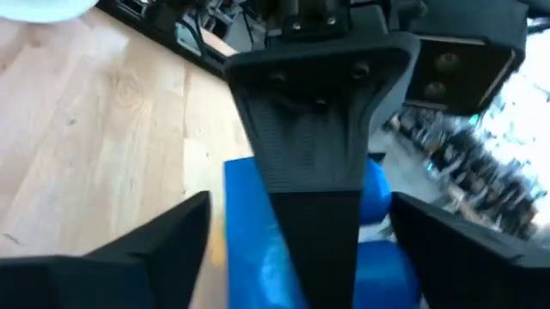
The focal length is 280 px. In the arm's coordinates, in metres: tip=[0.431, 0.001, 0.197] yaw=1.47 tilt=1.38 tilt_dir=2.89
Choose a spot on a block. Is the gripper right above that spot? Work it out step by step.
Block: at (249, 214)
Spot straight below the gripper: below the image
Gap right in the image ≈ -0.018 m
Gap up in the image ≈ -0.009 m (measured in the arm's xy plane; from this camera angle, the point appears above the landing spot)
Image right, in the arm's axes = (cos(yaw), sin(yaw)) = (cos(1.47), sin(1.47)) = (0.101, 0.995)
Image up, in the arm's axes = (-sin(yaw), cos(yaw)) = (-0.995, 0.101)
Move = gap right · image right + gap up · image up = -0.018 · (0.101, 0.995) + (-0.009) · (-0.995, 0.101) = (0.007, -0.019) m
Target = tip + move = (0.431, 0.001) + (0.007, -0.019) = (0.438, -0.018) m
Distance to move = √(0.007² + (-0.019)²) = 0.02025 m
Lined up (within 0.02 m)? 0.02025 ≥ 0.02, so no
